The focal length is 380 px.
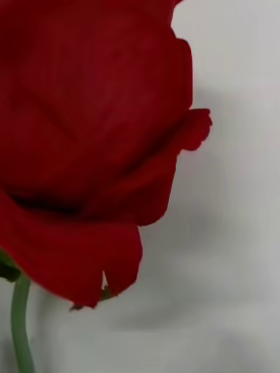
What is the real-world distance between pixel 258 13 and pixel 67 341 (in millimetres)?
134

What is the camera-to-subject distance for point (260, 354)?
5.02 inches

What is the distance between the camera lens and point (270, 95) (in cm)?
13.5

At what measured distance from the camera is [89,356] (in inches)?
4.94

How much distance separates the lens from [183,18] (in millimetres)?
136

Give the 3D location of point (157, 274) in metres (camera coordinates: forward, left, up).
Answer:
(0.128, -0.006, -0.029)

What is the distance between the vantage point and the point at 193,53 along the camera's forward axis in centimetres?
13.5

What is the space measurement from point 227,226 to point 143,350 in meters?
0.048

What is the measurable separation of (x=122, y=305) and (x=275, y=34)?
4.39 inches

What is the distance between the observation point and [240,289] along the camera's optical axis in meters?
0.129

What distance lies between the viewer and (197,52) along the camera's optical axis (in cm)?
13.5

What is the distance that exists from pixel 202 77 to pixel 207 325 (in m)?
0.084

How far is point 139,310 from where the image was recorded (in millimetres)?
127

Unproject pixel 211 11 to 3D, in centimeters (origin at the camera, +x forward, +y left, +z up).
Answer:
(13.7, -2.7, 6.6)

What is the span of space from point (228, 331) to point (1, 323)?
0.239 ft

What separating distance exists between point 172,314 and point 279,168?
61 millimetres

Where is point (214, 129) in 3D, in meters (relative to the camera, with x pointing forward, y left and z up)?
(0.133, -0.026, 0.020)

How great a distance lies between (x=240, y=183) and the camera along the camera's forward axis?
132mm
